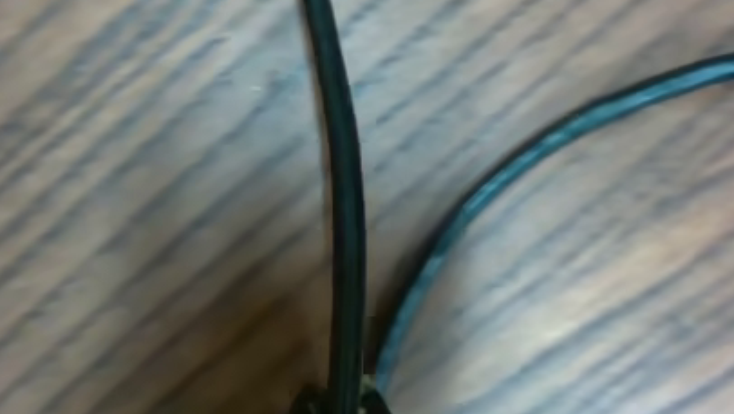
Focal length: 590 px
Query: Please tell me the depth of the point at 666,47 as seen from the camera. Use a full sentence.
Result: The distance between the camera and the point at 666,47 comes out to 11.9 cm.
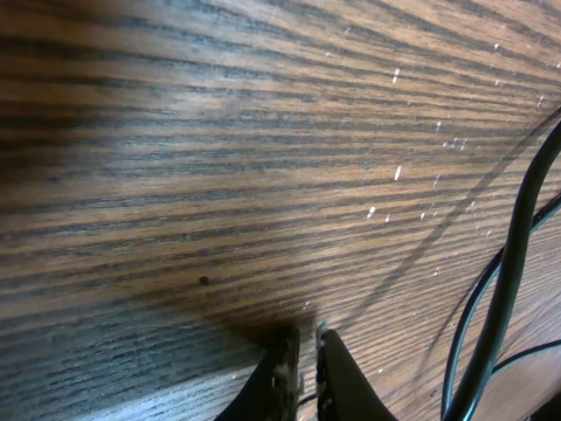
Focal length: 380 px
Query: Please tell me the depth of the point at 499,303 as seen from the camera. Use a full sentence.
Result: The distance between the camera and the point at 499,303 comes out to 8.6 cm.
